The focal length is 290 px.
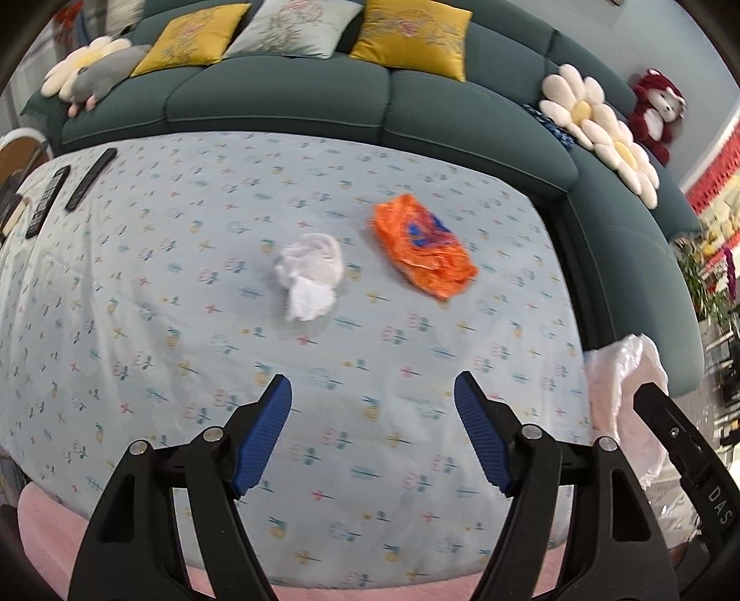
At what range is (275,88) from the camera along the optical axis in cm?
60.3

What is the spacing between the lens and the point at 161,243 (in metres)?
0.259

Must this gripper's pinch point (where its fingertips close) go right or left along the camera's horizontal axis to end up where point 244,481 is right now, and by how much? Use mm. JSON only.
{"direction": "left", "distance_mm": 35}

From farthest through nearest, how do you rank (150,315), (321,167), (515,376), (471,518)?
1. (321,167)
2. (515,376)
3. (150,315)
4. (471,518)

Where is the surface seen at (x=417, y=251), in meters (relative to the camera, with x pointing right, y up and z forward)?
(0.050, 0.053, 0.300)

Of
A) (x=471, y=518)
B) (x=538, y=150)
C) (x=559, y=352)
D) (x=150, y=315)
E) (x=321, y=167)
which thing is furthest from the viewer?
(x=538, y=150)

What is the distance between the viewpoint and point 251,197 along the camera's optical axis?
0.314 m

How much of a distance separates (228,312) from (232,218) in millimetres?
120

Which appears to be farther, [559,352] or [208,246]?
[559,352]

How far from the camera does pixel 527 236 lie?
1.248ft

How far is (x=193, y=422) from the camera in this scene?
19.0 cm

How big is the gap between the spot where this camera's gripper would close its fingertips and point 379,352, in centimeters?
12.7

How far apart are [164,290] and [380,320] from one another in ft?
0.738

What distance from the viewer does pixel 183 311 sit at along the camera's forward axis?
0.764ft

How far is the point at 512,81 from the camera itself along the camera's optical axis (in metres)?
0.864

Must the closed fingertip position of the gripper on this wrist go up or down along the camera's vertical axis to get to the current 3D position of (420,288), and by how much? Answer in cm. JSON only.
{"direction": "up", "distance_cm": 4.8}

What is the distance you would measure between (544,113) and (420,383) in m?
1.323

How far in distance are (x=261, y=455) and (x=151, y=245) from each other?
0.307 metres

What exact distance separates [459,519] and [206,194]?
455 mm

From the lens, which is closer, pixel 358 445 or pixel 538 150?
pixel 358 445

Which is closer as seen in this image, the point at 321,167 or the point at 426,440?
the point at 426,440

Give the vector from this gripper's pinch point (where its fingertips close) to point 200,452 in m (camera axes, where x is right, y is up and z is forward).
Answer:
(-0.049, -0.009, -0.068)

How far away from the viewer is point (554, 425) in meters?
0.249

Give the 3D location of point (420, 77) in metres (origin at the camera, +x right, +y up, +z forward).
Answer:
(0.170, 0.764, 0.747)

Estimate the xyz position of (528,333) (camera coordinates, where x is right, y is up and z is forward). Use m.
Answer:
(0.186, -0.038, 0.299)

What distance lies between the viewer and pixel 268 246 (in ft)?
0.937

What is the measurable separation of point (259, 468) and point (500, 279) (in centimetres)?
33.0
